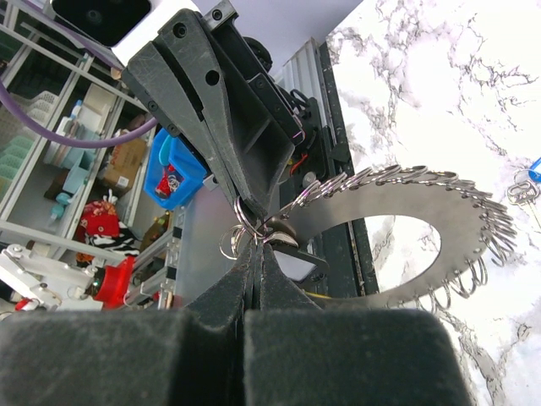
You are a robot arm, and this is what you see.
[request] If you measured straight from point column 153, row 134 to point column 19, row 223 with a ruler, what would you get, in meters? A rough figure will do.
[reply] 1.12 m or so.
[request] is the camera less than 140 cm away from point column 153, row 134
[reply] no
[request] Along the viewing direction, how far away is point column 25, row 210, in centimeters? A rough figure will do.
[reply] 213 cm or so.
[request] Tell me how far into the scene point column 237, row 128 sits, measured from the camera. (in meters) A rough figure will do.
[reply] The depth is 0.18 m.
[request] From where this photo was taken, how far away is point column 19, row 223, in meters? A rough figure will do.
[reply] Somewhere near 2.07 m.
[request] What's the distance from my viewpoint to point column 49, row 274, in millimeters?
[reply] 955 mm.
